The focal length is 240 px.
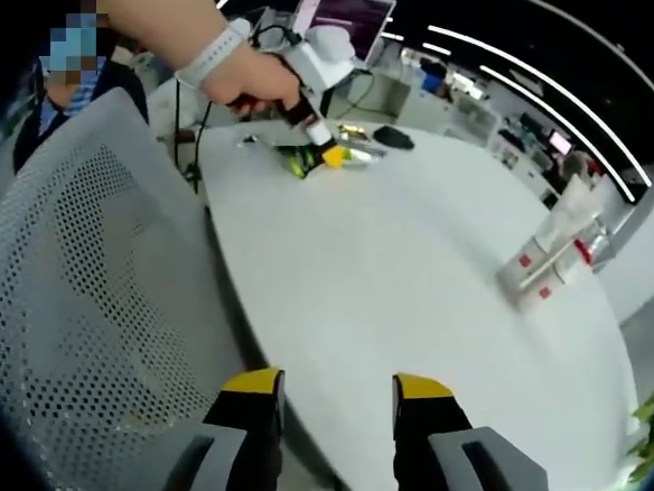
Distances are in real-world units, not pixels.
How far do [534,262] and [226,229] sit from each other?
1.196 feet

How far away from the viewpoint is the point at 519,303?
236 mm

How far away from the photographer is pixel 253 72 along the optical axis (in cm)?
16.5

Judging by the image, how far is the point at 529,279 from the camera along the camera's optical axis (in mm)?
225

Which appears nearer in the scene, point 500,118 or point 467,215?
point 467,215

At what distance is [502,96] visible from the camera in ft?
10.864

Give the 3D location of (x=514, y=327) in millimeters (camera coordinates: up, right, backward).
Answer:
(-101, 241, -221)

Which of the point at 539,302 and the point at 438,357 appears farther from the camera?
the point at 539,302

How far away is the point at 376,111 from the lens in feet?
10.208

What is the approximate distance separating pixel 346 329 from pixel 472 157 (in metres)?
0.785

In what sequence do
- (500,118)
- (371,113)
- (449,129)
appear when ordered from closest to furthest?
(500,118)
(449,129)
(371,113)

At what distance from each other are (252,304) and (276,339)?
34mm

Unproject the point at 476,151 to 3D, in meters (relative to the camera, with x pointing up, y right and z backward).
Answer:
(0.396, 0.599, -0.775)

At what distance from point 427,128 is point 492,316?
8.674ft

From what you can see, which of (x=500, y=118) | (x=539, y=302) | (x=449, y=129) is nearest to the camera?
(x=539, y=302)

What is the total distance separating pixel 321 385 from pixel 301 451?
52 millimetres

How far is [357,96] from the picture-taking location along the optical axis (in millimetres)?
2980

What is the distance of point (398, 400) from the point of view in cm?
7.8

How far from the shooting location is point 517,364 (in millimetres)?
185

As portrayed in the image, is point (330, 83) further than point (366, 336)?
Yes

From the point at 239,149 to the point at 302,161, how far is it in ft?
0.365

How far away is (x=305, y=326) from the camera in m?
0.175

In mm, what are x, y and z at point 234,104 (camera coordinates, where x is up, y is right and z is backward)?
(161, -105, -220)
